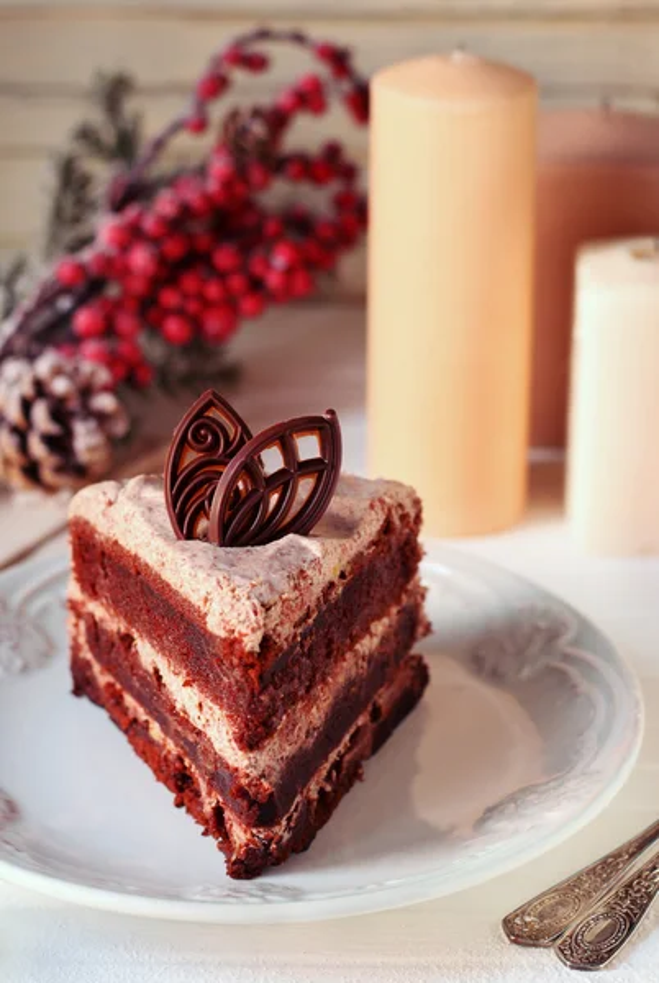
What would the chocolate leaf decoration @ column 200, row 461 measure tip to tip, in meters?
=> 0.037 meters
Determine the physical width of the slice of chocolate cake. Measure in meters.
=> 0.091 meters
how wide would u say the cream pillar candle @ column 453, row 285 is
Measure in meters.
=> 0.048 meters
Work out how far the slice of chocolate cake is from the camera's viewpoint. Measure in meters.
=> 0.515 meters
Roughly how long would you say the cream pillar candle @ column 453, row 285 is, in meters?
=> 0.147 meters
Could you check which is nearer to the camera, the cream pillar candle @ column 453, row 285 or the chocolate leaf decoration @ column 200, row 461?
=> the chocolate leaf decoration
